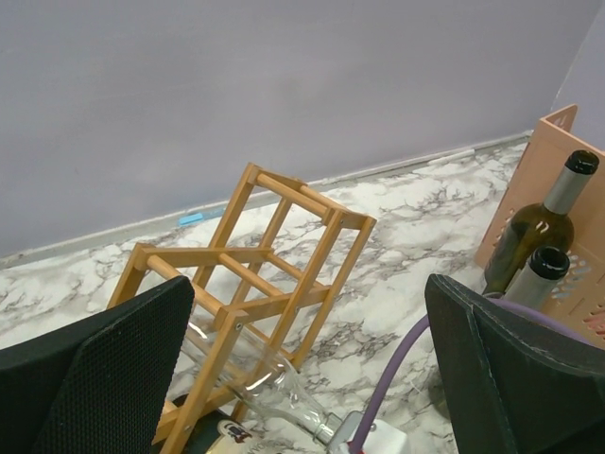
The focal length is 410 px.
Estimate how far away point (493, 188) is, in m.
0.822
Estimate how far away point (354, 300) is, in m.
0.631
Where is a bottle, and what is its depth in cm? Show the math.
Pixel: (540, 226)
Edges: (522, 208), (567, 251)
Size in pixels = √((567 − 522)² + (251 − 208)²) = 62 px
Real size ≈ 7.0 cm
Depth = focal length × real size ÷ size in pixels = 410 × 7.0 ÷ 62 = 46.3 cm
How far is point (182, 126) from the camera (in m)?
0.635
